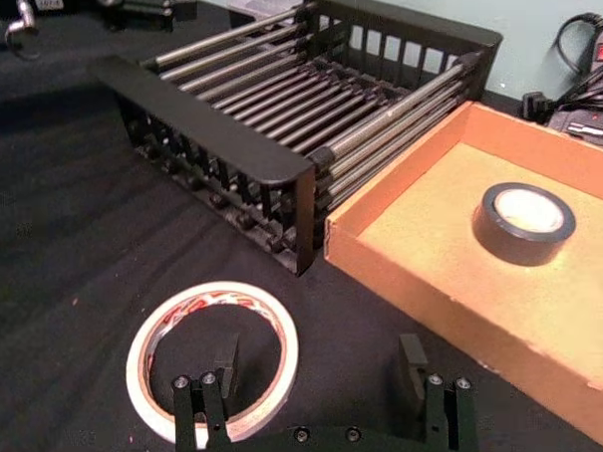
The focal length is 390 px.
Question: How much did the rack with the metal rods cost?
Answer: I can't tell its price from the photo.

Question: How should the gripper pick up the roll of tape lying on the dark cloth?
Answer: Grip it gently across one side of the ring, with one finger inside the hole and one outside.

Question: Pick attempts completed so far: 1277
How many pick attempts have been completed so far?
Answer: So far, 1277 pick attempts have been completed.

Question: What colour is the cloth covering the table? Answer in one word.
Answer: Black

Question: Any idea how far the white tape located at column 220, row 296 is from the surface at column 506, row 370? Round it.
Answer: Just about 7 inches.

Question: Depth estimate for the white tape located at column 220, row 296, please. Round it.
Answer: Around 10 inches.

